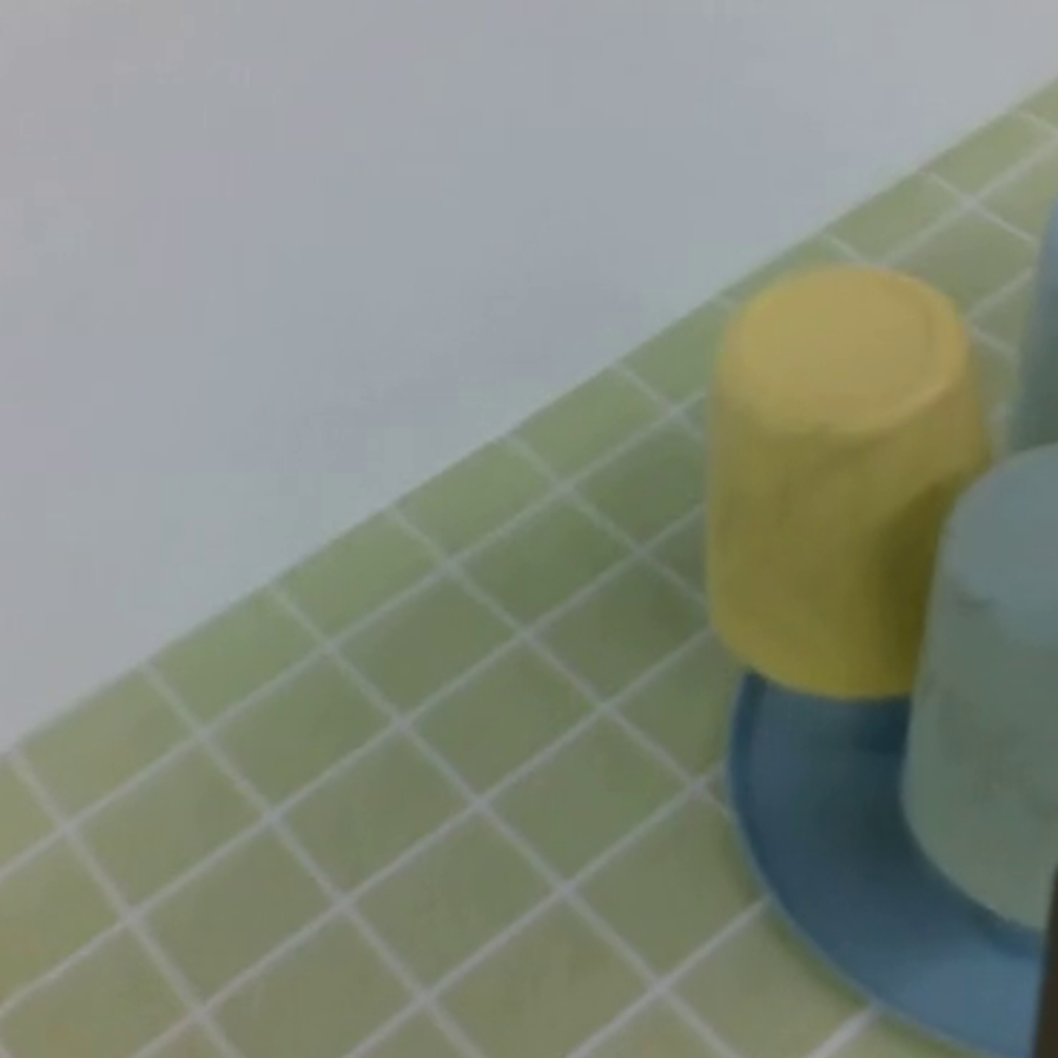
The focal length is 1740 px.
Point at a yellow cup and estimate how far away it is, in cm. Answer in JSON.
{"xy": [844, 402], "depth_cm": 37.8}
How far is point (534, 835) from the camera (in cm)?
46.4
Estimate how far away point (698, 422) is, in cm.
56.9
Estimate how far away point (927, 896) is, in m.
0.43
